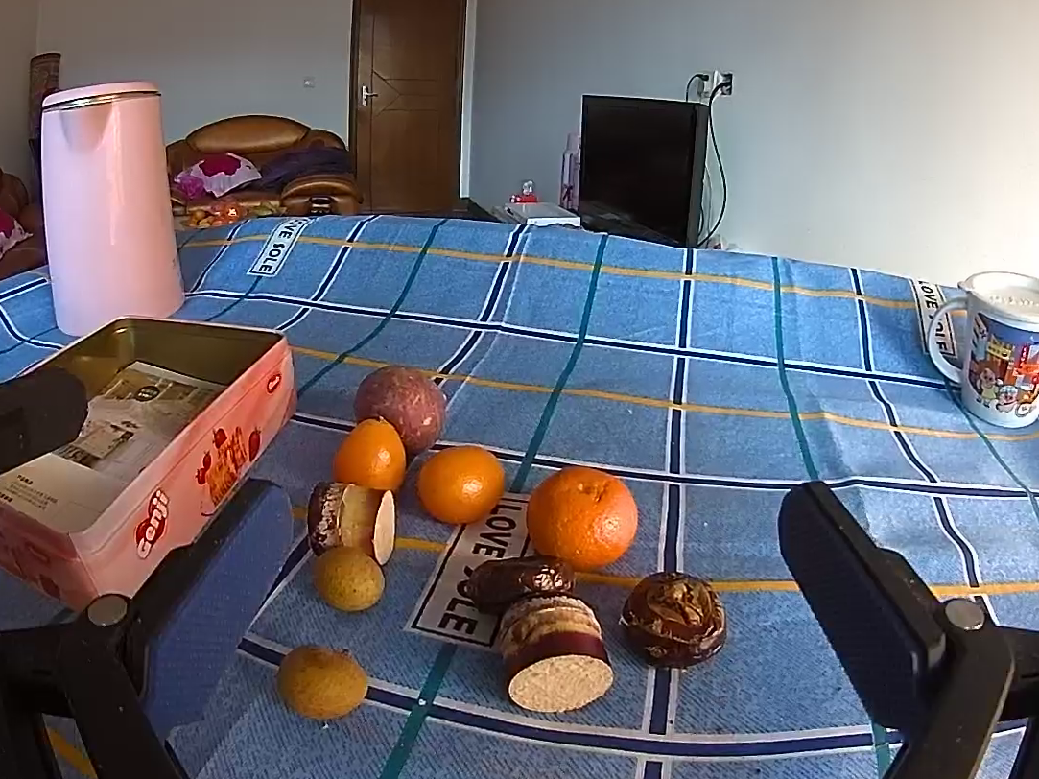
Left/right direction to push the small orange near (460, 483) to the printed mug: right.
Compared with the printed mug, the larger orange near (582, 513) sits to the left in the photo.
the on-screen vertical direction for getting the printed mug to the larger orange near (582, 513) is down
Vertical direction in the photo, the small orange near (460, 483) to the printed mug: up.
